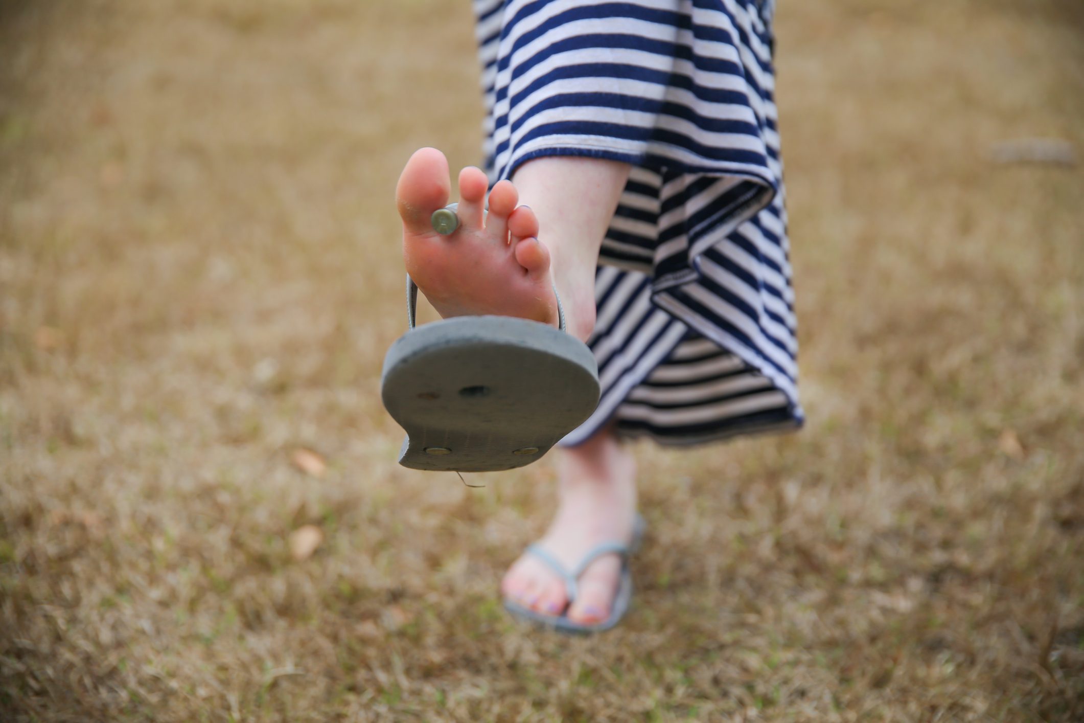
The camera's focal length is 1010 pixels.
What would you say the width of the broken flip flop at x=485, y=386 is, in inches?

3.7 in.

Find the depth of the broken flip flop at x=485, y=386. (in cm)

43.8 cm.

